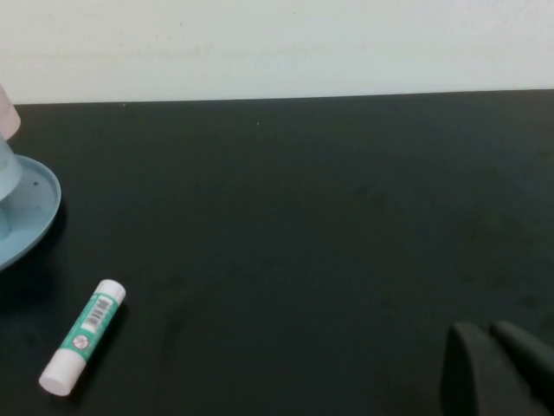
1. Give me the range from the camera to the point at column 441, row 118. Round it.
22 inches
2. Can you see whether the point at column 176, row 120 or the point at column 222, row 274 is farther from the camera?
The point at column 176, row 120
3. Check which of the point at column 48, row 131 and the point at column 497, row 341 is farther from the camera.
The point at column 48, row 131
